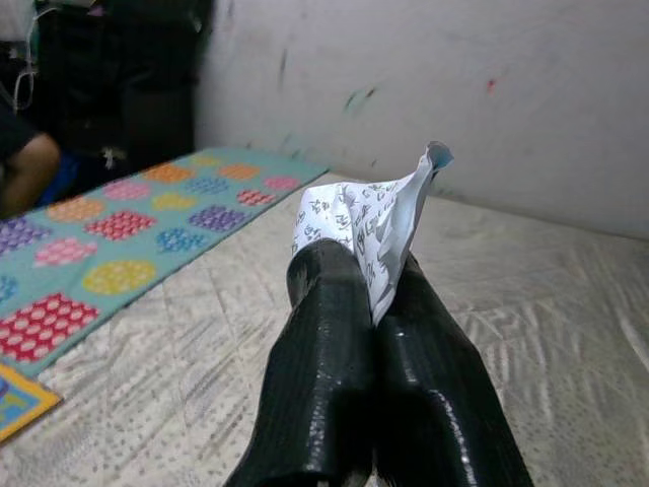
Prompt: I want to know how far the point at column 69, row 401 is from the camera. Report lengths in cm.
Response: Maybe 58.1 cm.

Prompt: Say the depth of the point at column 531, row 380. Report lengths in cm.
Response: About 70.2 cm.

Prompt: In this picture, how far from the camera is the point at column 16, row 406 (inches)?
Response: It's 22.2 in away.

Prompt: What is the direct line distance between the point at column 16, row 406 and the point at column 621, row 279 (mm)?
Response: I'd say 1282 mm.

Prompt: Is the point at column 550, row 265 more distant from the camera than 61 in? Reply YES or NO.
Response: NO

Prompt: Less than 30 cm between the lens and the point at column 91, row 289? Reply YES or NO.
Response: NO

